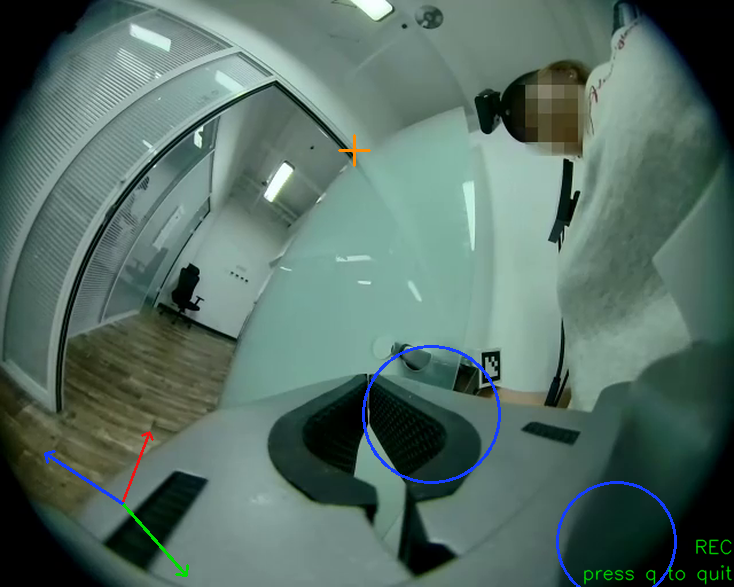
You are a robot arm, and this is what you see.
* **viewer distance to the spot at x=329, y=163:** 2.9 m
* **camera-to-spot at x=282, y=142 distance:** 2.4 m
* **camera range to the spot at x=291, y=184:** 3.3 m
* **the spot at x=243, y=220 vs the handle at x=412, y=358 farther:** The spot at x=243, y=220
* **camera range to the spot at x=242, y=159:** 2.3 m
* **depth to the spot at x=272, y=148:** 2.5 m
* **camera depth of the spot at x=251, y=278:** 3.8 m
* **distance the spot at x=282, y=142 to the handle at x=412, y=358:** 3.9 m
